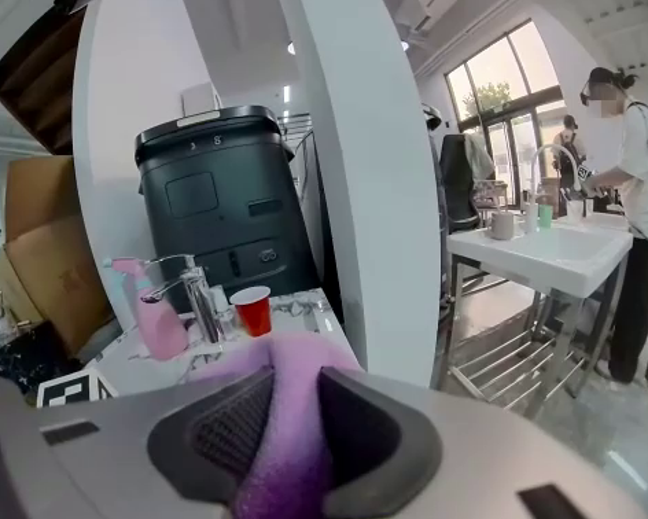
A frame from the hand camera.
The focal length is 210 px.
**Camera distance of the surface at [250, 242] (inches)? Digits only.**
25.0

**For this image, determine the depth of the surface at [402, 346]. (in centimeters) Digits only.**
51.0

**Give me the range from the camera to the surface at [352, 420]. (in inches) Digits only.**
3.1

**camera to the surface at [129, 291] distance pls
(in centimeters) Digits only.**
26.8

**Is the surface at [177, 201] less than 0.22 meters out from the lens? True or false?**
False

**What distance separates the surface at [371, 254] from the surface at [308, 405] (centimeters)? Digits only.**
36.2

